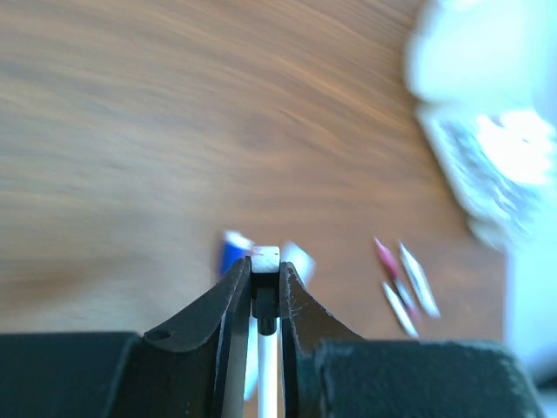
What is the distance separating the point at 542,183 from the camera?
0.377m

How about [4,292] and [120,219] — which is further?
[120,219]

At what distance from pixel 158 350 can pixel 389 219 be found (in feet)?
1.198

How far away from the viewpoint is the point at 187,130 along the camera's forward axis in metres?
0.225

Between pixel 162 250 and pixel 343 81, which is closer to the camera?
pixel 162 250

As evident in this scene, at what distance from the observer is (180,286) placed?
0.225 m

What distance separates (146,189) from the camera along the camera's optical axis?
0.209 meters

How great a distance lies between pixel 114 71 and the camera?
7.68 inches

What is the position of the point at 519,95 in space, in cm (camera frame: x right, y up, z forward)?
(21.1, 10.4, 30.1)

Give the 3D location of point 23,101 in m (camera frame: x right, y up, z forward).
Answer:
(-0.131, 0.055, 0.169)

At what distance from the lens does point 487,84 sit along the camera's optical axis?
12.45 inches

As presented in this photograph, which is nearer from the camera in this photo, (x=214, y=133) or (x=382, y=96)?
(x=214, y=133)

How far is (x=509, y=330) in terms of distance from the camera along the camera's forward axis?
0.664m

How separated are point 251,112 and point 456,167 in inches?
11.41

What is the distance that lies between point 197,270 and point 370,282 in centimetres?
20.1

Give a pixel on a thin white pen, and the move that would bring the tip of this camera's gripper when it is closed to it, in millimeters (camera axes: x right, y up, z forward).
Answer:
[265,256], offset (1, 6, -10)

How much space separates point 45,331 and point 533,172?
1.531 ft

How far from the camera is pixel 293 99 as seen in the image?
0.933ft
